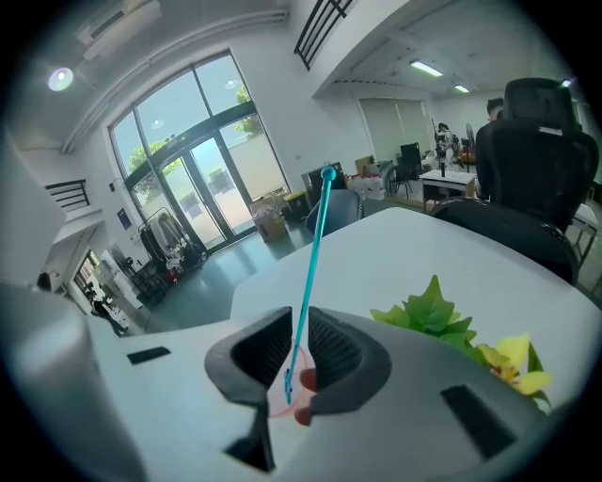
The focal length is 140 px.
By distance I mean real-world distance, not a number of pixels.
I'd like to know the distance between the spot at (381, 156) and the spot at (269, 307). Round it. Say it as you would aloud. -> four hundred twenty-two centimetres
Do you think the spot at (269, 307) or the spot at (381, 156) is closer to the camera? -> the spot at (269, 307)
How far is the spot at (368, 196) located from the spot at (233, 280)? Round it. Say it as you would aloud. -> two hundred seventy-nine centimetres
